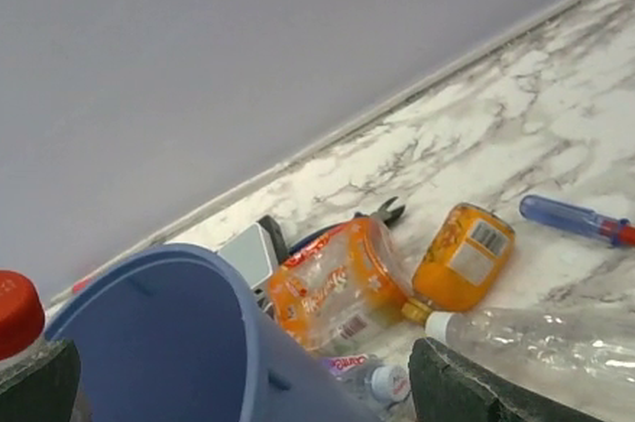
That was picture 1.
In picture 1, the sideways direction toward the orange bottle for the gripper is right.
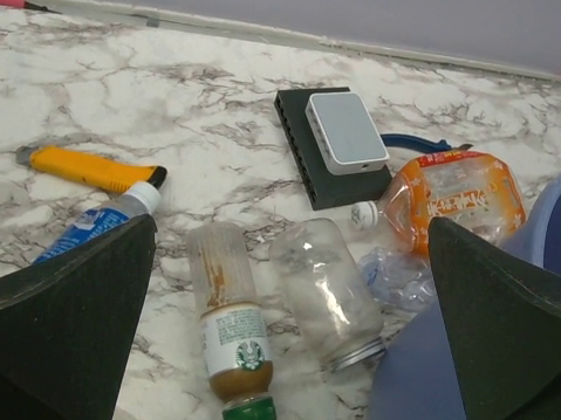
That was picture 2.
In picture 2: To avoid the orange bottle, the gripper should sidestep left.
